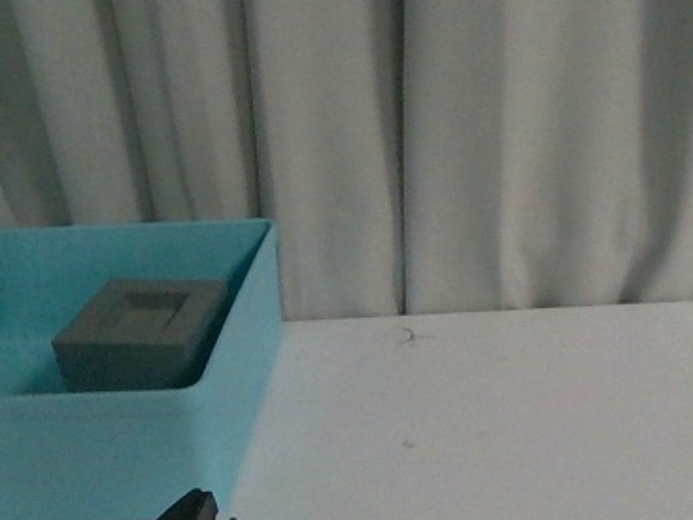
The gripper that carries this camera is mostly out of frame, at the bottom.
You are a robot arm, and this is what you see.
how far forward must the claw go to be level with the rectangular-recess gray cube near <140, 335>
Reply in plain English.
Ignoring sideways offset, the rectangular-recess gray cube near <140, 335> is ahead of the fingertips along the tool axis by 345 mm.
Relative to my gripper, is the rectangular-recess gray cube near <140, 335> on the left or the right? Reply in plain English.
From the hand's current position, the rectangular-recess gray cube near <140, 335> is to the left.
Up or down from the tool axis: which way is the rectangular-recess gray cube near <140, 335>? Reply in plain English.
In gripper coordinates, pointing straight at the rectangular-recess gray cube near <140, 335> requires the gripper to move down.
